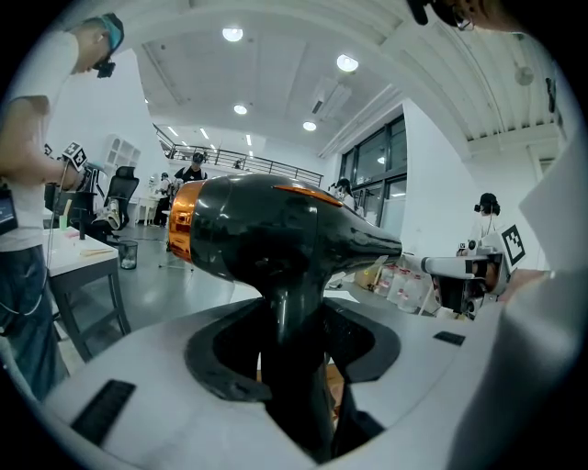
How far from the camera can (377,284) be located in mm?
2031

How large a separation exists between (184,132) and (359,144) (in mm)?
9123

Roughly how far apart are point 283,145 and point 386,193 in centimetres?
535.2

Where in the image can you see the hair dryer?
(276, 234)

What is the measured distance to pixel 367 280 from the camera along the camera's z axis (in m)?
2.105

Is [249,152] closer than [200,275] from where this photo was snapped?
No

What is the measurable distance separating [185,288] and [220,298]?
0.369 metres

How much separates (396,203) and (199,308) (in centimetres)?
406.1

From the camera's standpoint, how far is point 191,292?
1062 millimetres

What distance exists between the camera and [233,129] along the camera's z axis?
5945mm

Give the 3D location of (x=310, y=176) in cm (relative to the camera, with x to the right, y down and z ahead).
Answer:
(87.7, -264.9, 652.5)

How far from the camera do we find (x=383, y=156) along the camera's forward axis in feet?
11.371

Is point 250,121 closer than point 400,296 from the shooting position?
No

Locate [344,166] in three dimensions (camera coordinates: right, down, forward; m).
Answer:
(2.267, -2.796, 5.532)

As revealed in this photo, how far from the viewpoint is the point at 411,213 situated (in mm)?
2129

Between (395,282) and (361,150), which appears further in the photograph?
(361,150)

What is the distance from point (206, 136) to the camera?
6428 mm

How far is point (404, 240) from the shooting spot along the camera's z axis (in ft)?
7.136
